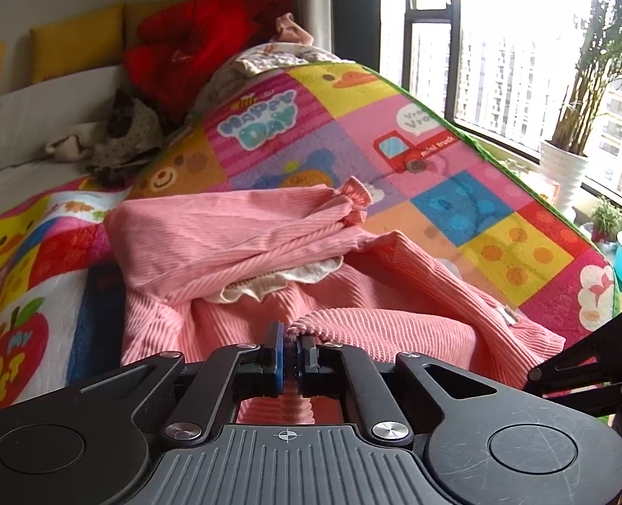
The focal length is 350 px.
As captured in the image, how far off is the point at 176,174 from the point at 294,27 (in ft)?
2.008

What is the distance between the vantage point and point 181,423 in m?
0.062

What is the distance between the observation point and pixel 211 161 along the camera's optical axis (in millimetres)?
536

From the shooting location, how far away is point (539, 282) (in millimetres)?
294

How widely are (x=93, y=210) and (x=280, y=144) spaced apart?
344 millimetres

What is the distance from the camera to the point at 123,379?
0.078 metres

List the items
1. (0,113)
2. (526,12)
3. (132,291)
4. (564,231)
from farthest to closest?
(526,12) > (0,113) > (564,231) > (132,291)

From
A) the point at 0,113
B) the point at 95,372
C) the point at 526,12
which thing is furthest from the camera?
the point at 526,12

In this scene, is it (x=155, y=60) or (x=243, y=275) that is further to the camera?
(x=155, y=60)

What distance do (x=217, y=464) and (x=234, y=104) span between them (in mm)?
631

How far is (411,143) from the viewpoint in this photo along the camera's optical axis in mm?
477

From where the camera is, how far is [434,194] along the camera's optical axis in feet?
1.372

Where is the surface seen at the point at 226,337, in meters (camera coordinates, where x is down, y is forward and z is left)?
(0.061, 0.242, 0.060)

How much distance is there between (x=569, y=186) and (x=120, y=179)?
1.878m

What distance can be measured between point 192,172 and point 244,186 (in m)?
0.097

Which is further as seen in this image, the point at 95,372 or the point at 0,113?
the point at 0,113

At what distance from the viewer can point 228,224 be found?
322 mm

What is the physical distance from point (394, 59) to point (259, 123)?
3.164 meters

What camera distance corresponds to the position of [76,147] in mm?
817

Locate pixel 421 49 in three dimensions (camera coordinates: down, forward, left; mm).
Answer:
(-1860, 2752, -1055)

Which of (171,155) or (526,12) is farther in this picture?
(526,12)

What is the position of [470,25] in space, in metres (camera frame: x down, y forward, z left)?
(-1.820, 2.192, -1.335)

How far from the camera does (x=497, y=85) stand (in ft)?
7.330
